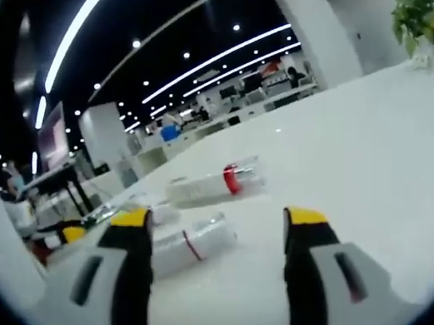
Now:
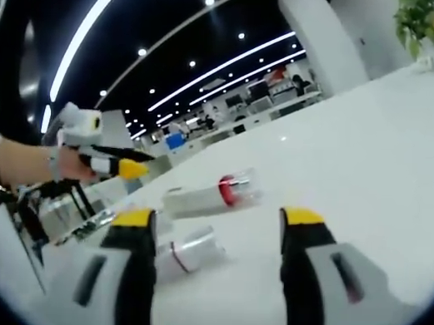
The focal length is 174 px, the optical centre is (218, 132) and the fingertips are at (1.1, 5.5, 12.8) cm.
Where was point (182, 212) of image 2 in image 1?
[188, 201]
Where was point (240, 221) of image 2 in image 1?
[245, 208]
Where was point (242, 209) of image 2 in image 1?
[247, 197]
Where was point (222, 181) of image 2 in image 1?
[227, 170]
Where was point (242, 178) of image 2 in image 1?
[246, 166]
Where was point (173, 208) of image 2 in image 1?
[178, 197]
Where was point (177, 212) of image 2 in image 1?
[183, 201]
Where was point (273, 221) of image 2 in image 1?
[277, 213]
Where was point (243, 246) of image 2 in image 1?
[250, 234]
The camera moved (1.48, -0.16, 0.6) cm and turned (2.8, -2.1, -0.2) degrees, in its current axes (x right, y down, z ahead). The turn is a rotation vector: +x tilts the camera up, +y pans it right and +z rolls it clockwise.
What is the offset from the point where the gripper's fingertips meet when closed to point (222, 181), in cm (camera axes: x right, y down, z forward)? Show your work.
Match in image 1: (227, 170)
Lens distortion: small
Corrected for the turn = (227, 170) rotated by (-2.8, 2.1, 0.2) degrees = (233, 179)
Shift in x = 233 − 222 = 11 px
Pixels from centre = 233 − 218 = 15 px
Depth = (focal length × move right − pixels from centre × move ahead) ÷ shift = (174 × 1.48 − 15 × 0.6) ÷ 11 = (257.52 − 9) ÷ 11 = 248.52 ÷ 11 = 22.6 cm
Right of the camera ≈ 0.6 cm
Down from the camera ≈ 6.5 cm
From the fingertips = (right, down, depth) − fingertips = (0.6, 6.5, 22.6) − (1.1, 5.5, 12.8) = (-0.5, 1.0, 9.8) cm
Between the fingers? no
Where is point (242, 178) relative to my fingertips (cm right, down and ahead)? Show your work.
Match in image 1: (246, 166)
Lens distortion: small
Corrected for the turn = (246, 166) rotated by (-2.8, 2.1, 0.2) degrees = (253, 175)
Shift in x = 253 − 242 = 11 px
Pixels from centre = 253 − 218 = 35 px
Depth = (focal length × move right − pixels from centre × move ahead) ÷ shift = (174 × 1.48 − 35 × 0.6) ÷ 11 = (257.52 − 21) ÷ 11 = 236.52 ÷ 11 = 21.5 cm
Right of the camera ≈ 3.1 cm
Down from the camera ≈ 5.8 cm
From the fingertips = (right, down, depth) − fingertips = (3.1, 5.8, 21.5) − (1.1, 5.5, 12.8) = (2.0, 0.3, 8.7) cm
Between the fingers? no
